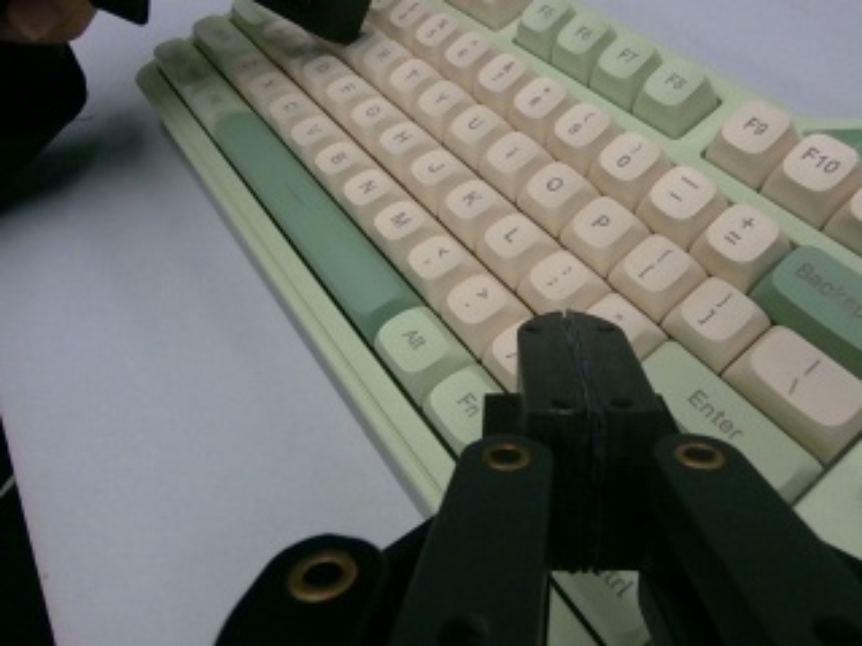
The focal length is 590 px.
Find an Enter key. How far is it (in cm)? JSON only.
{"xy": [717, 413], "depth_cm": 12.1}
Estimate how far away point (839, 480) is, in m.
0.114
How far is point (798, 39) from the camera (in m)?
0.222
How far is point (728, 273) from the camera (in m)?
0.137
